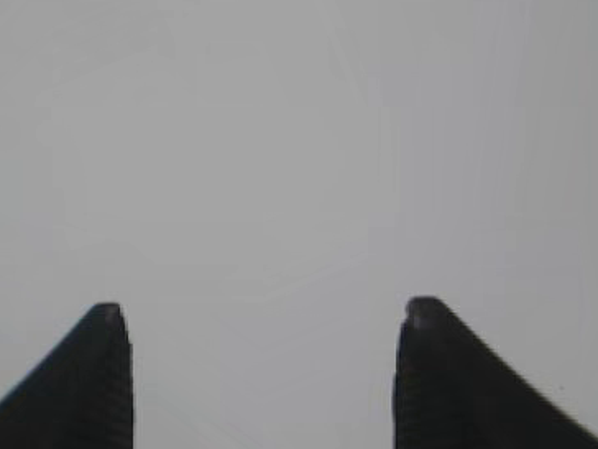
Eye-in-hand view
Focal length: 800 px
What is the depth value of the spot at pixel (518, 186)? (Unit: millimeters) Looks like 407 mm.
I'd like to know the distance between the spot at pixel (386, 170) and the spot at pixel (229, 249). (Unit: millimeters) It's about 91 mm.
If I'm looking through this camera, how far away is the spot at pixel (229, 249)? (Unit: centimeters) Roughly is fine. 39 cm or so.
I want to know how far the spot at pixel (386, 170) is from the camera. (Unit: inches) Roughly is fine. Its depth is about 16 in.
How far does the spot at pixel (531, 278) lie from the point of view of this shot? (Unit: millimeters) It's 380 mm away.
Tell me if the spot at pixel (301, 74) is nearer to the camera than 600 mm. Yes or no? Yes
